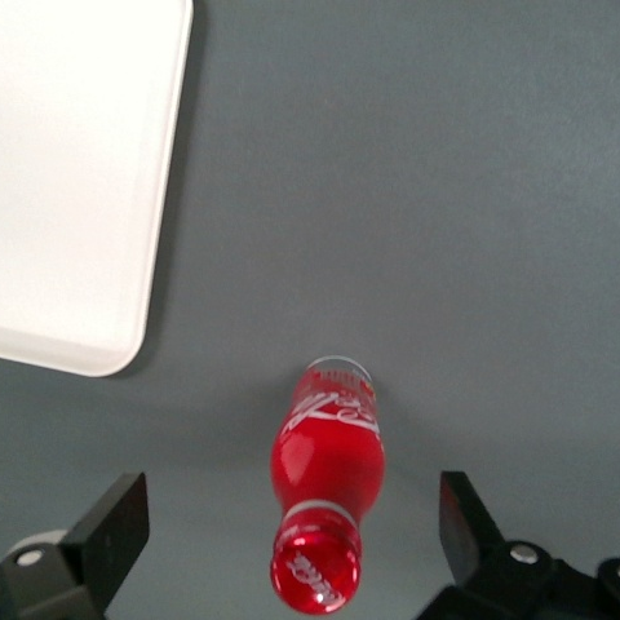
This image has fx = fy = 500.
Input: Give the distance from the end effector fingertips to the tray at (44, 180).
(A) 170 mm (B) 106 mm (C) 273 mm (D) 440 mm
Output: (C) 273 mm
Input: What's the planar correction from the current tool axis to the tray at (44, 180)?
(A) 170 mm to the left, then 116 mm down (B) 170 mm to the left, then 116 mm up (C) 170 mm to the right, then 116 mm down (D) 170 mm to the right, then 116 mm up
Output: (B) 170 mm to the left, then 116 mm up
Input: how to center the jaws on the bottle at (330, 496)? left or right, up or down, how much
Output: 13 mm to the right, then 17 mm down
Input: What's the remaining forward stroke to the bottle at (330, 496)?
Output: 22 mm
